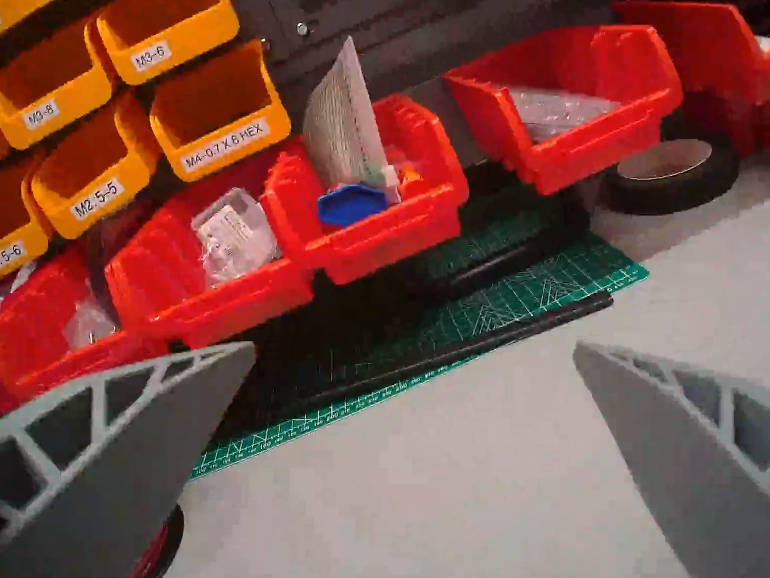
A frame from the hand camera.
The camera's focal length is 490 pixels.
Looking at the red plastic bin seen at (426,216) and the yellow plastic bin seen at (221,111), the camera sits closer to the red plastic bin.
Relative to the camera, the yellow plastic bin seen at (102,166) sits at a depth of 15.4 inches.
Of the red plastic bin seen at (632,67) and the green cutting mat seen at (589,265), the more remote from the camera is the green cutting mat.
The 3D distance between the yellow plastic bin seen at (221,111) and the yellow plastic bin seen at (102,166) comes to 4.3 inches.
